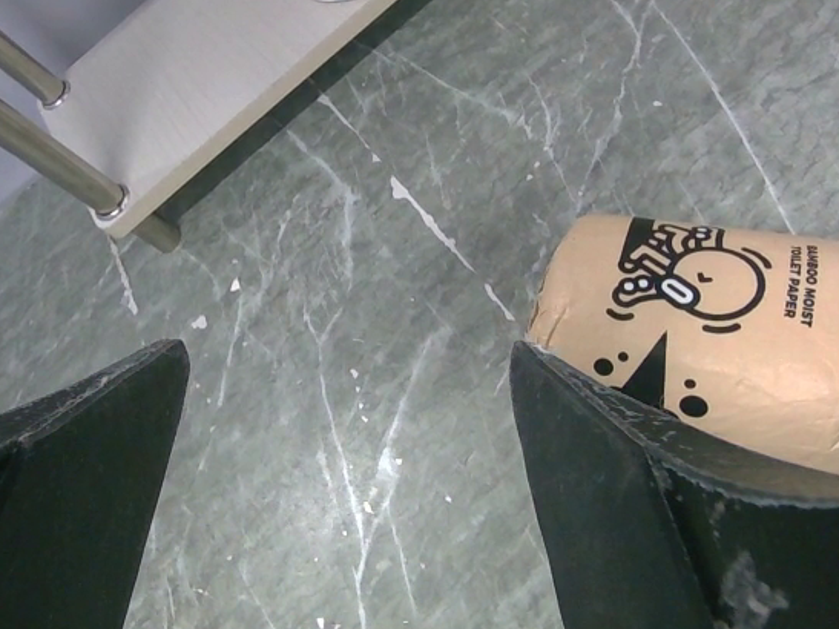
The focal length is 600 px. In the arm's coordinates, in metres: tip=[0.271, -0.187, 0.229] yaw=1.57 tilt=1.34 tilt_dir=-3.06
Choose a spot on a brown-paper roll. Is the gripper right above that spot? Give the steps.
Brown-paper roll: at (724, 327)
Going straight down, the gripper lands at: (503, 479)
Error right in the image ≈ 0.104 m
Error up in the image ≈ 0.038 m
Image right, in the arm's axes = (cos(yaw), sin(yaw)) = (cos(1.57), sin(1.57)) = (0.001, 1.000)
Image up, in the arm's axes = (-sin(yaw), cos(yaw)) = (-1.000, 0.001)
Move = error right × image right + error up × image up = 0.104 × (0.001, 1.000) + 0.038 × (-1.000, 0.001) = (-0.038, 0.104) m
Goal = tip + move = (0.271, -0.187) + (-0.038, 0.104) = (0.233, -0.083) m
Length of the move = √((-0.038)² + 0.104²) = 0.111 m
Lined up (within 0.02 m)? 0.111 ≥ 0.02, so no
